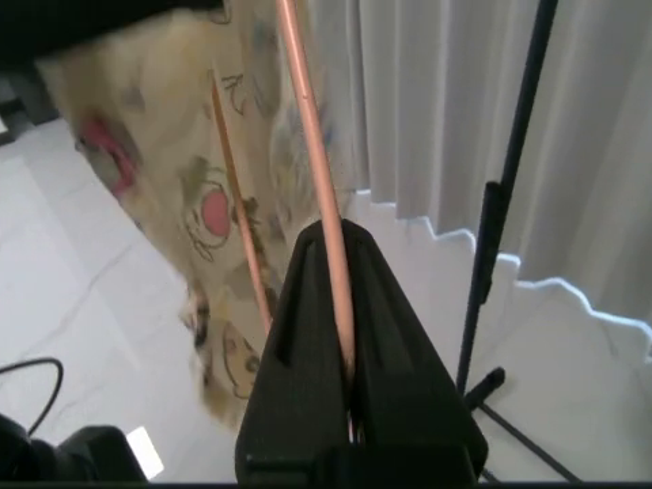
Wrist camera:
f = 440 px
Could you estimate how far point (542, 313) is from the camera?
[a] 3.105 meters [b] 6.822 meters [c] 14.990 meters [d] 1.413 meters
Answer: d
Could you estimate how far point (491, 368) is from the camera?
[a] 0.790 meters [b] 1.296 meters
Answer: b
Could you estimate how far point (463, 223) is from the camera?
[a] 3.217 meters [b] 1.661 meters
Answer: b
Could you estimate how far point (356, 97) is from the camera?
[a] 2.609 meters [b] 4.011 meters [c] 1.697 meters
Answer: c
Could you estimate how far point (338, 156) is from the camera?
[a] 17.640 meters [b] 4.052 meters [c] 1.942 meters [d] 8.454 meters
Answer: c
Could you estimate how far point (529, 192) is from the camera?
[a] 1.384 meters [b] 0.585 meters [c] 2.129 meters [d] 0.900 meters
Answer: a
